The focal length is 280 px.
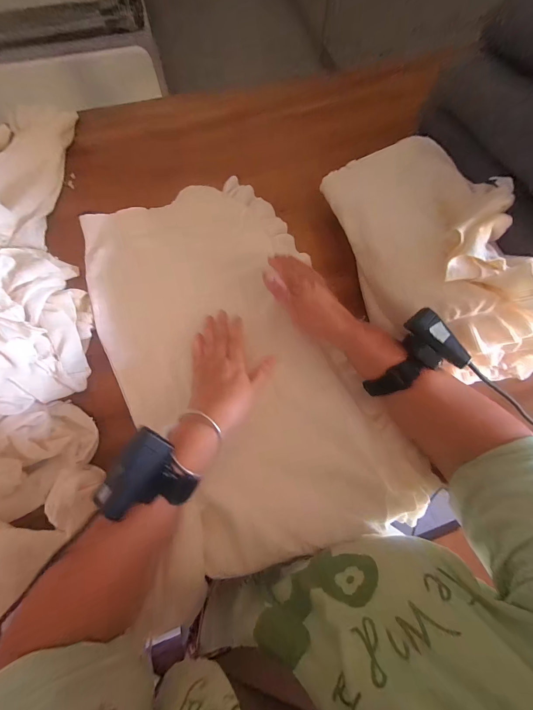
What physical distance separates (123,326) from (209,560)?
0.30 metres

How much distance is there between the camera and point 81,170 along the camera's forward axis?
1.590 ft

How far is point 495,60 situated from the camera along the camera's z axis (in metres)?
0.41

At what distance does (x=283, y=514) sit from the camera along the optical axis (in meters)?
0.32

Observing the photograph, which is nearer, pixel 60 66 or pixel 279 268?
pixel 279 268

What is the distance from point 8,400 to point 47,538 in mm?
155

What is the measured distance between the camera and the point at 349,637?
0.21 metres

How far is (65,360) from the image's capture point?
0.36 metres

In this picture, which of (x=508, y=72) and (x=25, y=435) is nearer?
(x=25, y=435)

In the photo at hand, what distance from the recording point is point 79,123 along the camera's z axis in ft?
1.61

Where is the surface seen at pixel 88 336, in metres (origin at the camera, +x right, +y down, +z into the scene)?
(-0.243, -0.026, 0.385)

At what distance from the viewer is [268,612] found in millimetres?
263

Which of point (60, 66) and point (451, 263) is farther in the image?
point (60, 66)

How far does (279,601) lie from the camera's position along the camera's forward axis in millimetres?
268

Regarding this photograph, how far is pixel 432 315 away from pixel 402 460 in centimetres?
17.1

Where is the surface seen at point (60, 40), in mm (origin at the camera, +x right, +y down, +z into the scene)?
(-687, -1050, 940)

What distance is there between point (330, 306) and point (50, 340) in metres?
0.35

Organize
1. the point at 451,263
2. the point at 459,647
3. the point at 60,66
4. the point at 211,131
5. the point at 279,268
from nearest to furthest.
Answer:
1. the point at 459,647
2. the point at 451,263
3. the point at 279,268
4. the point at 211,131
5. the point at 60,66

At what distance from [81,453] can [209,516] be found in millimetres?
170

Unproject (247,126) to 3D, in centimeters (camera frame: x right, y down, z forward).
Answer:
(-3.7, -45.0, 55.4)

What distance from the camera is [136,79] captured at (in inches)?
39.92

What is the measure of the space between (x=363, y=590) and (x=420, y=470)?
0.14m

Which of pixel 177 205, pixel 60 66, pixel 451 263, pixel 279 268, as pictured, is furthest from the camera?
pixel 60 66
